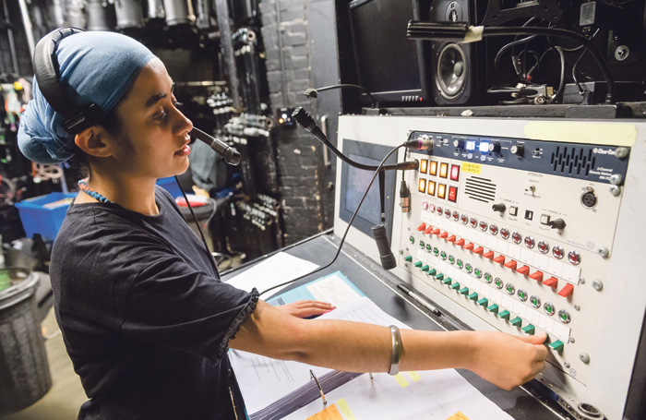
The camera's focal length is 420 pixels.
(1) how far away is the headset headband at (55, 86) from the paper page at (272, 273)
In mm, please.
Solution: 625 mm.
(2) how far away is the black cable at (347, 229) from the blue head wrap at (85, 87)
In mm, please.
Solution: 531 mm.
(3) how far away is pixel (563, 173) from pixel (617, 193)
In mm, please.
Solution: 78 mm.
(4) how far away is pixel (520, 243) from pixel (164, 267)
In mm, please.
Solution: 547 mm.
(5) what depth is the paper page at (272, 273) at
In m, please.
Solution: 1.071 m.
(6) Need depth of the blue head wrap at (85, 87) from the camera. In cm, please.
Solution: 63.9 cm.
